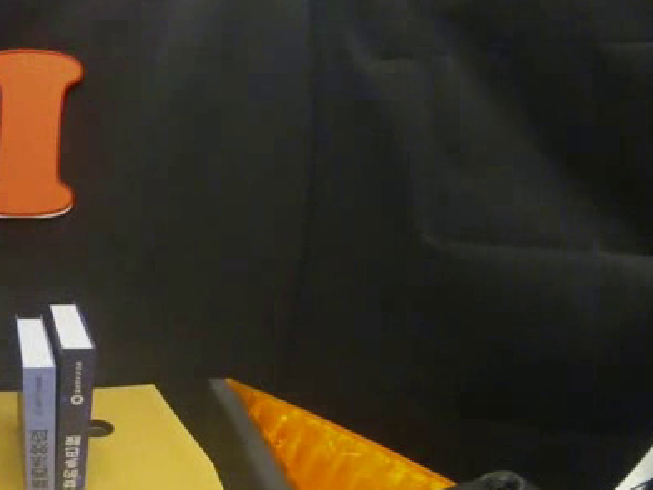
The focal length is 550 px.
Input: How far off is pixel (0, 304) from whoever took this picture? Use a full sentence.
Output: Pixel (0, 304) lies at roughly 67.8 centimeters from the camera.
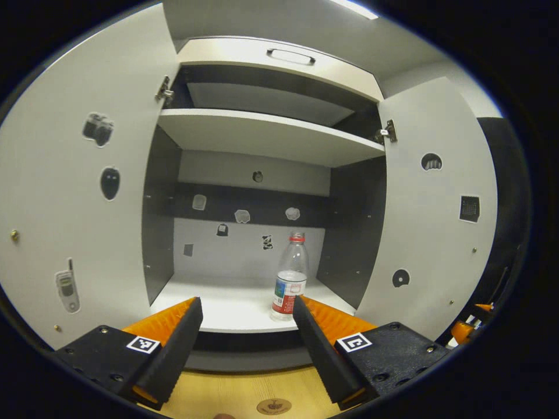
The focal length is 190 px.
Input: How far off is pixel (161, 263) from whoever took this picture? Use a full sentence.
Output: Pixel (161, 263) lies at roughly 36.8 centimeters from the camera.
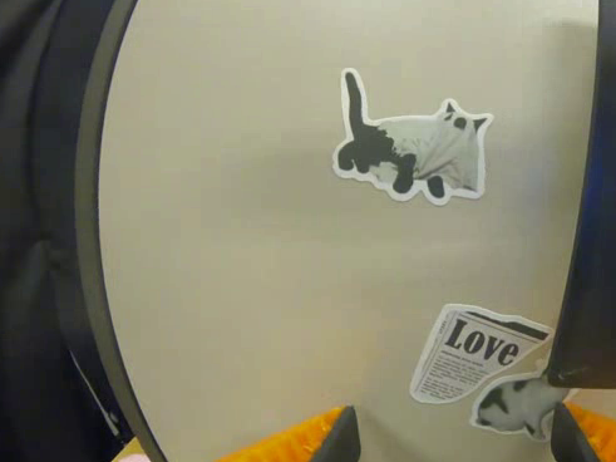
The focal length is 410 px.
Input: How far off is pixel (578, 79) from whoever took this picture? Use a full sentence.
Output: Pixel (578, 79) lies at roughly 10.9 centimeters from the camera.
